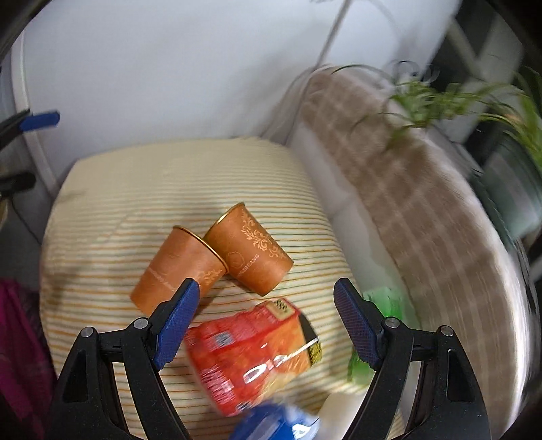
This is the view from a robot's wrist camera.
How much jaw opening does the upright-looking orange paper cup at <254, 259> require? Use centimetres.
5.1 centimetres.
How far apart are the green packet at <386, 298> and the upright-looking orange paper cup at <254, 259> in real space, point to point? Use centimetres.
16.3 centimetres.
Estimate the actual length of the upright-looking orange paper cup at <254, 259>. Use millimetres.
82 millimetres.
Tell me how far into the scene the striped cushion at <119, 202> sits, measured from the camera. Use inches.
9.2 inches.
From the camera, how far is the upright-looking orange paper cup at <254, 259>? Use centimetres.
19.1 centimetres.
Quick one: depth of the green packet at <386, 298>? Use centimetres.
20.6 centimetres.
